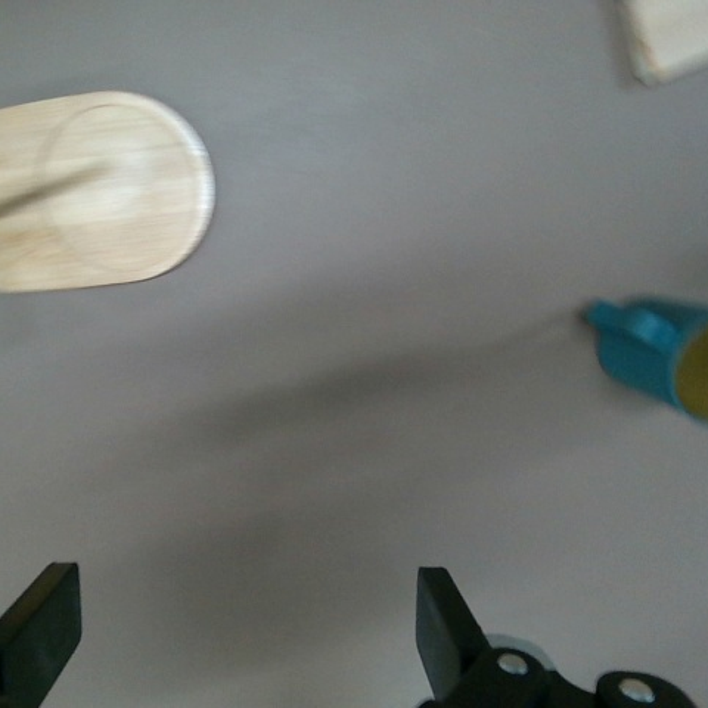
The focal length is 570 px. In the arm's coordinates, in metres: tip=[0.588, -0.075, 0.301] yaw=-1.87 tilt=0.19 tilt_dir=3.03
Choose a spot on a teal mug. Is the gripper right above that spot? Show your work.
Teal mug: pixel (680, 353)
Where the gripper would land: (259, 335)
Offset right in the picture ≈ 0.284 m
Offset up in the picture ≈ 0.002 m
Picture right, in the arm's axes = (cos(yaw), sin(yaw)) = (cos(-1.87), sin(-1.87)) = (-0.295, -0.956)
Picture up, in the arm's axes = (-sin(yaw), cos(yaw)) = (0.956, -0.295)
Move = offset right × picture right + offset up × picture up = 0.284 × (-0.295, -0.956) + 0.002 × (0.956, -0.295) = (-0.082, -0.272) m
Target = tip + move = (0.588, -0.075) + (-0.082, -0.272) = (0.506, -0.347) m
Length of the move = √((-0.082)² + (-0.272)²) = 0.284 m
Lined up (within 0.02 m)? 0.284 ≥ 0.02, so no
